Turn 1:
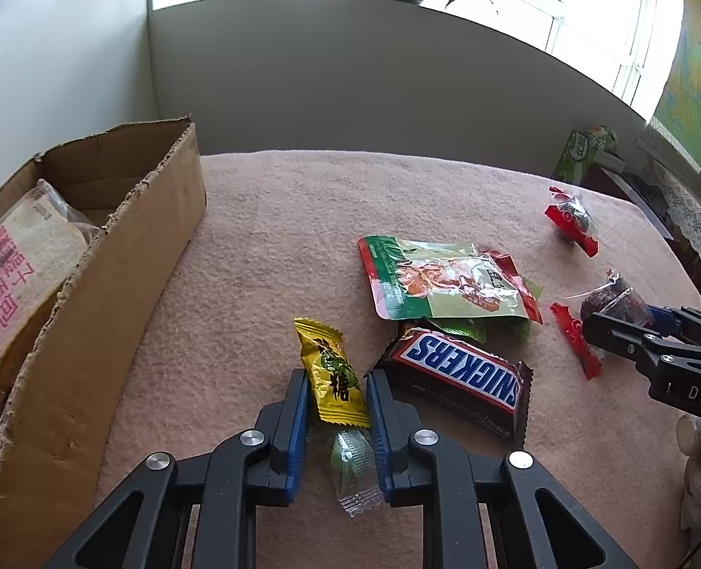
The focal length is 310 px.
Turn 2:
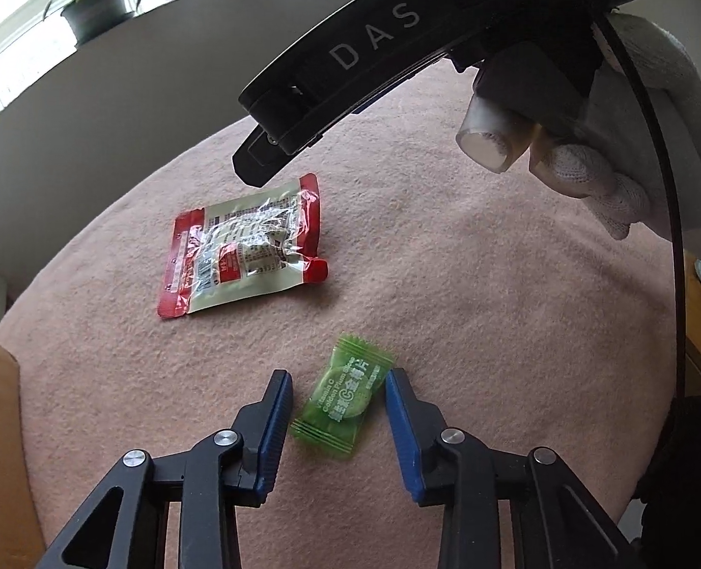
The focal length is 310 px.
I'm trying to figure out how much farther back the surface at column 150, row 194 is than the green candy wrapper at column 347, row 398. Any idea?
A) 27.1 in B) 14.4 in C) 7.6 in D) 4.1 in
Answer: D) 4.1 in
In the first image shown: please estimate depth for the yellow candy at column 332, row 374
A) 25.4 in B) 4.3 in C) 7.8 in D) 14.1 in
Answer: B) 4.3 in
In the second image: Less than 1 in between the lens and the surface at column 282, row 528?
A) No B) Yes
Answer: A) No
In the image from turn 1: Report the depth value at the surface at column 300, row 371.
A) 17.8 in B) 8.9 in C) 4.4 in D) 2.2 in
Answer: C) 4.4 in
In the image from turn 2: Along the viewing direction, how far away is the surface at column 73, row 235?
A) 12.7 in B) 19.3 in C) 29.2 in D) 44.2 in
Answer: B) 19.3 in
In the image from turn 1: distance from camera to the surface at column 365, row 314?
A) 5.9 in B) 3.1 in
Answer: A) 5.9 in
